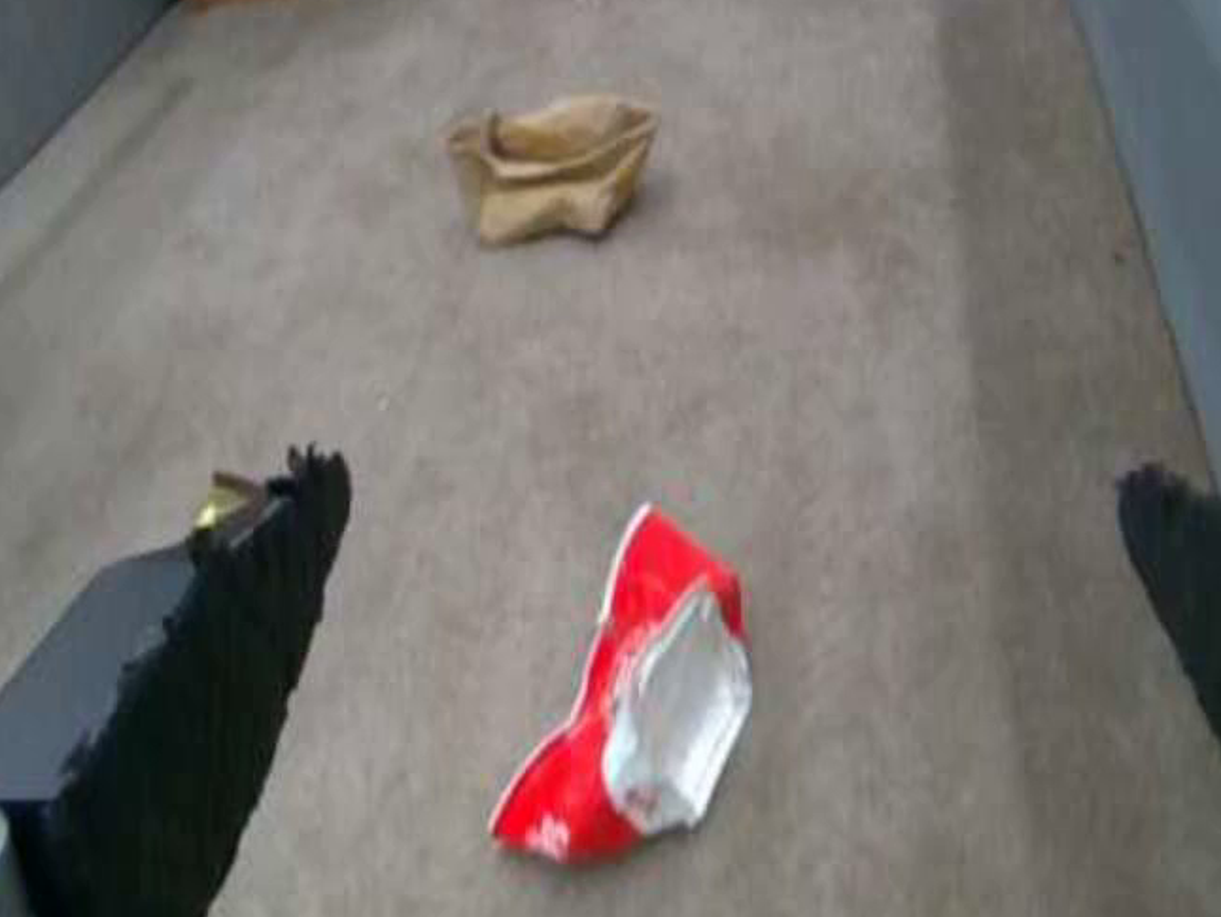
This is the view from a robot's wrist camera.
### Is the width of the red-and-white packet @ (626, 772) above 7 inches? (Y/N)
N

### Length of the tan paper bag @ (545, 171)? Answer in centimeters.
17.3 centimeters

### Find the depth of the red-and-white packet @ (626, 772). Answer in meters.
0.427 meters

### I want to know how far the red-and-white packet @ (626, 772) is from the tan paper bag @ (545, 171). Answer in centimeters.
49.4 centimeters

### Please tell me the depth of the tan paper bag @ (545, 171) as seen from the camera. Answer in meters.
0.803 meters

